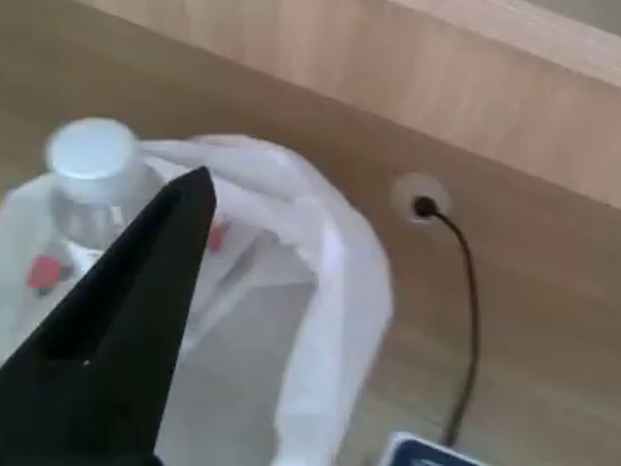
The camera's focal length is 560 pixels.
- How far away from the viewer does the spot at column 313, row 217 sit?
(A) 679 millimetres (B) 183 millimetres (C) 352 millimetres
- C
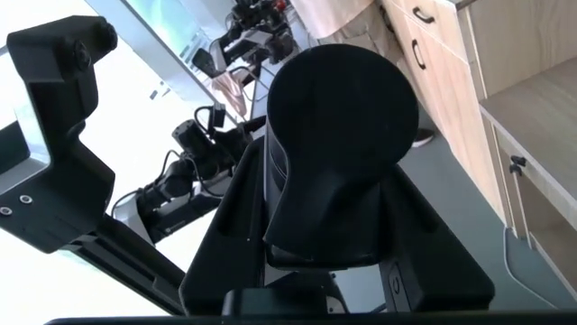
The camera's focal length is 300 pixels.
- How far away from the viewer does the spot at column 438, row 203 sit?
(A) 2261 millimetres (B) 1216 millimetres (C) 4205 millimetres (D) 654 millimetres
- B
